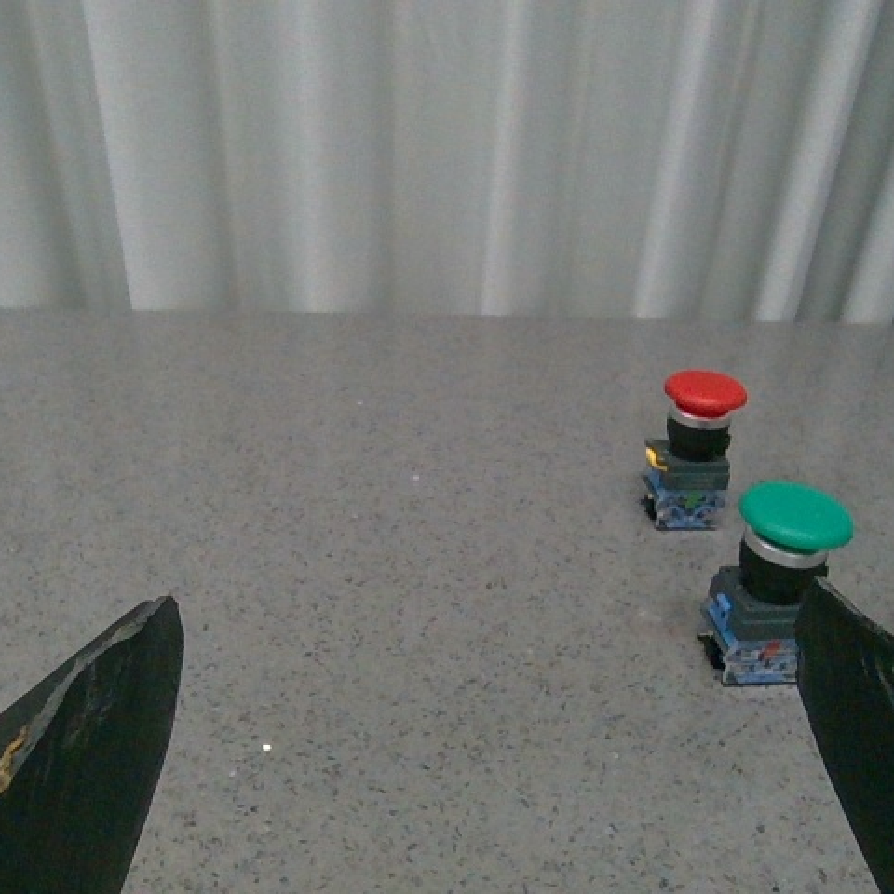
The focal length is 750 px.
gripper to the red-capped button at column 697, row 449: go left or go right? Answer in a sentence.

In the photo, the red-capped button at column 697, row 449 is found to the right of the gripper.

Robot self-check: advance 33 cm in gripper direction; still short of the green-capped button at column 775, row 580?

no

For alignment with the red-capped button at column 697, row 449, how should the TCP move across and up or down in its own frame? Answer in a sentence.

The alignment correction needed for the red-capped button at column 697, row 449 in the gripper frame is 13.6 cm right and 11.2 cm down.

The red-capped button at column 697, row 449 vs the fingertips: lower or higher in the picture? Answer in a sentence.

In the picture, the red-capped button at column 697, row 449 appears higher than the fingertips.

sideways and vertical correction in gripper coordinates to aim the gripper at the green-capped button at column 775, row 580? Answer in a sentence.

Aligning the claw with the green-capped button at column 775, row 580 in the tool frame takes 12.9 cm right and 10.8 cm down.

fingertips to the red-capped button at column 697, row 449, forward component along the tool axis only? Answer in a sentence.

To be level with the red-capped button at column 697, row 449, the gripper must still advance 24.5 cm.

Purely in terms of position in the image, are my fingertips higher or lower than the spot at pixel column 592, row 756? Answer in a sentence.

In the image, the fingertips appear higher than the spot at pixel column 592, row 756.

